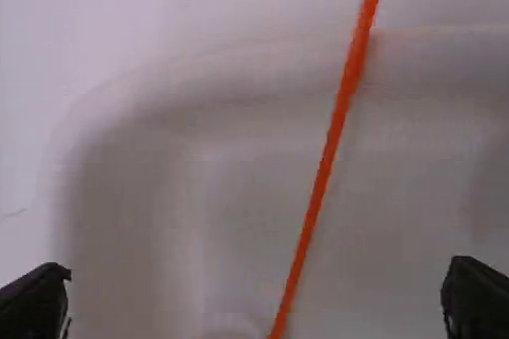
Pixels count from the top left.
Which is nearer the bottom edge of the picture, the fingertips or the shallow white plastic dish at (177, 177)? The fingertips are closer to the bottom edge than the shallow white plastic dish at (177, 177).
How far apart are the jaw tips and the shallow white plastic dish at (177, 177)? The Euclidean distance from the gripper fingertips to the shallow white plastic dish at (177, 177) is 63 millimeters.
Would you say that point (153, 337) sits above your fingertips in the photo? No.
